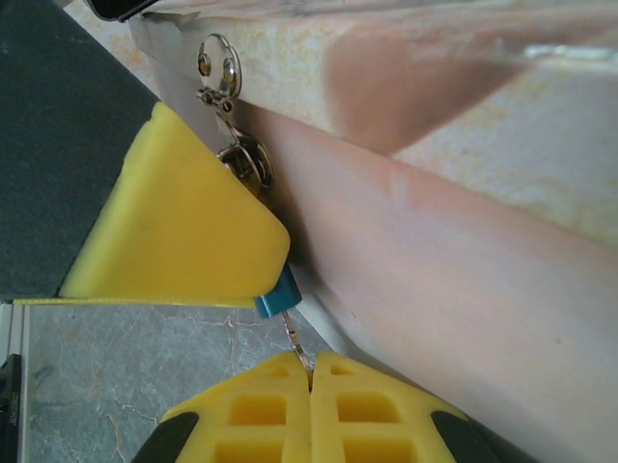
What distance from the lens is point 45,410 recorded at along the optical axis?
0.381 meters

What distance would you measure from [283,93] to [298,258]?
0.045 m

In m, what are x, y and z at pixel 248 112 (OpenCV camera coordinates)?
(-0.014, -0.026, 0.085)

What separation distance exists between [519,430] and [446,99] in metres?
0.047

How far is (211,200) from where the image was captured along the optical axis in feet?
0.224

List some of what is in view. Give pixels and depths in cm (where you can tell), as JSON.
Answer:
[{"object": "padlock", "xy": [278, 298], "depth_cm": 8.5}, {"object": "key", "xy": [296, 346]}]

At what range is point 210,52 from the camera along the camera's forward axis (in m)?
0.078

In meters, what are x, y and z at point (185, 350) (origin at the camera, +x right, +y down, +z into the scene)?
(-0.100, 0.097, 0.297)

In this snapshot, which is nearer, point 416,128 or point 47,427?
point 416,128

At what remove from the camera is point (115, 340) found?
1.209 ft

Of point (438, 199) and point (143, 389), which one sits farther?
point (143, 389)

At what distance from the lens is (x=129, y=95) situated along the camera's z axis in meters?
0.062

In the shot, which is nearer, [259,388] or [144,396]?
[259,388]

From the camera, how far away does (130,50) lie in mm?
603

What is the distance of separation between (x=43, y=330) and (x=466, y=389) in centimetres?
57.6

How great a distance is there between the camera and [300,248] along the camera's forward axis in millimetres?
91

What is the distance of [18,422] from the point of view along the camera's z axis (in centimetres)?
39.8
